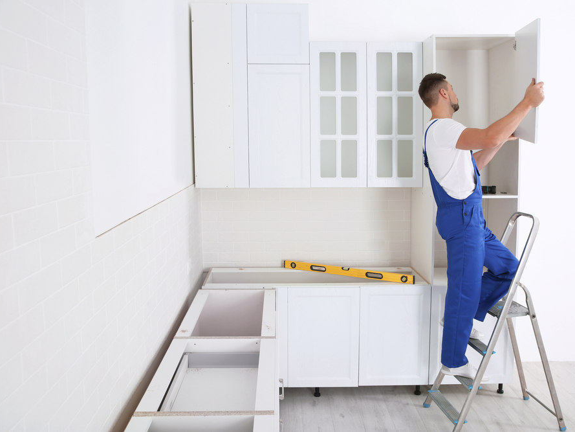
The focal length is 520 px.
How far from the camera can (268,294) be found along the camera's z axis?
3.15 m

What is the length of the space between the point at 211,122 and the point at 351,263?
1.47 metres

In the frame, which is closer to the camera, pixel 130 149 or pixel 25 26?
pixel 25 26

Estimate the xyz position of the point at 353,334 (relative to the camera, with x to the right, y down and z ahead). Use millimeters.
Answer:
(431, 773, 3377)

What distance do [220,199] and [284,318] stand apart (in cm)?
104

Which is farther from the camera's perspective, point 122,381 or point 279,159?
point 279,159

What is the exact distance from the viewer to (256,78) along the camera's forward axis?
10.8 ft

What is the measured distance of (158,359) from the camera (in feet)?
7.68

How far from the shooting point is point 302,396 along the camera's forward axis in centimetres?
350

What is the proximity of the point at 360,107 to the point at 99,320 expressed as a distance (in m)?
2.32

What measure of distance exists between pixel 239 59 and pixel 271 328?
1.74m

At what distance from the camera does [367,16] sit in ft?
12.1

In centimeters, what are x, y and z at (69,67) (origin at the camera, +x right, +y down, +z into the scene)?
(-55, -37, 131)

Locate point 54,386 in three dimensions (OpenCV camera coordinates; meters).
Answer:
(-0.55, 0.40, 1.23)

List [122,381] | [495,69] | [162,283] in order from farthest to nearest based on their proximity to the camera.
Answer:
1. [495,69]
2. [162,283]
3. [122,381]

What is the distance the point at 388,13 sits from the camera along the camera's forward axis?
12.1 ft

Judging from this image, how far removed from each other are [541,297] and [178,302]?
9.08 feet

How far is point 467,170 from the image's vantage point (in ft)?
9.54

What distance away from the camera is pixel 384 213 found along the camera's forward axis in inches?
151

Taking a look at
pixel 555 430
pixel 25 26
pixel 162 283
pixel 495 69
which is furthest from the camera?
pixel 495 69

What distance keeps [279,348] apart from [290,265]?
0.64 meters

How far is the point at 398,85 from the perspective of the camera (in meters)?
3.36

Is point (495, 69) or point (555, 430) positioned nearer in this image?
point (555, 430)
